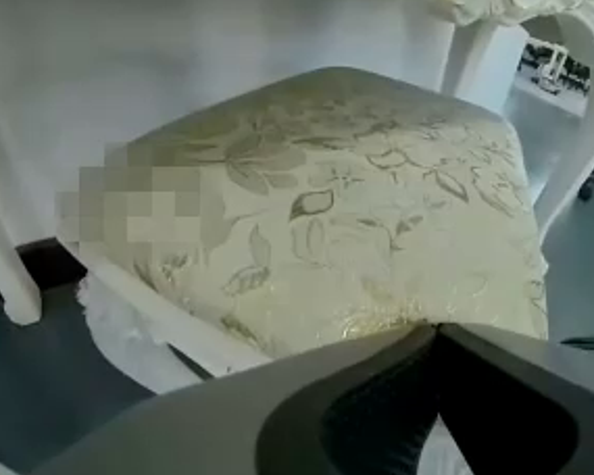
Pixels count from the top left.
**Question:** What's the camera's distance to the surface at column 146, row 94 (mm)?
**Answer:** Along the camera's viewing axis, the surface at column 146, row 94 is 475 millimetres out.

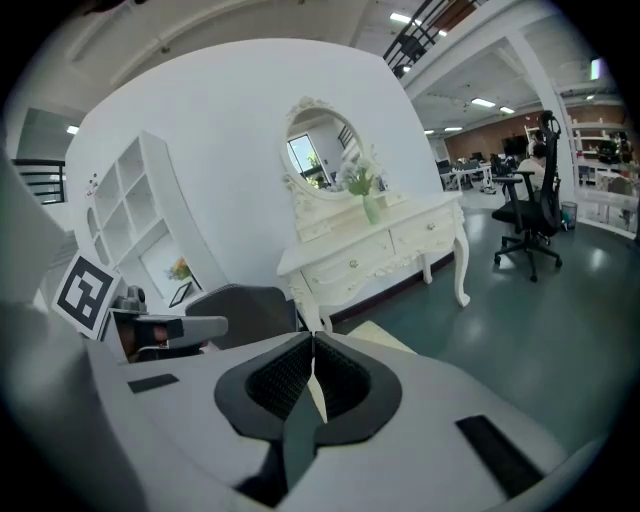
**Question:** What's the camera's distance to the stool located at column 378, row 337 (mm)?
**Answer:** Along the camera's viewing axis, the stool located at column 378, row 337 is 505 millimetres out.

